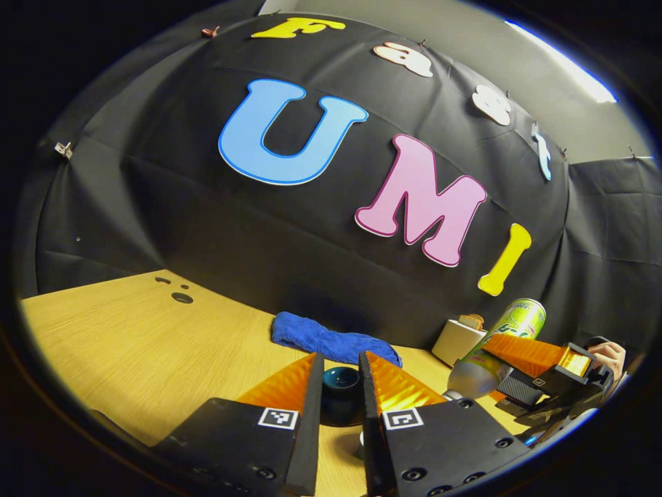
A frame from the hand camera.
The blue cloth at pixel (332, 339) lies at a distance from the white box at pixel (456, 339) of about 42 cm.
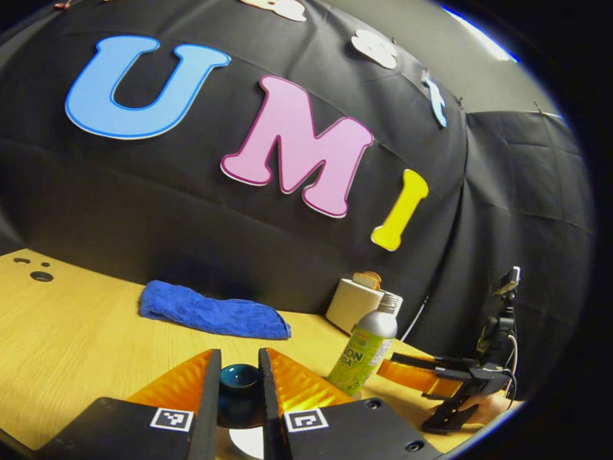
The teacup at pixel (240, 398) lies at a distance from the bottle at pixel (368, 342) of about 23 cm.
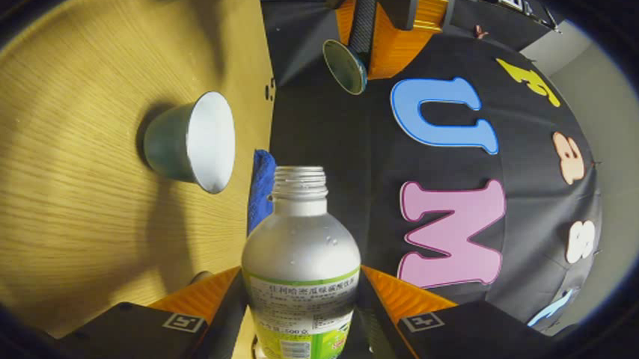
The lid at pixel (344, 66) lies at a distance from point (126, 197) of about 18 cm.
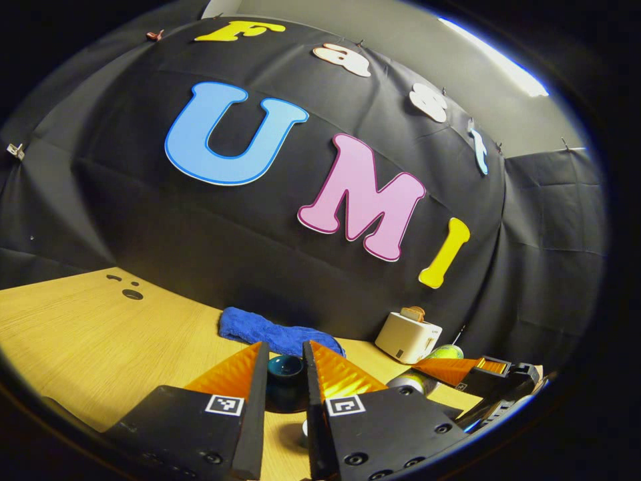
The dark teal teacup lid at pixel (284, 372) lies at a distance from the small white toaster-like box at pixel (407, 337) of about 64 cm.
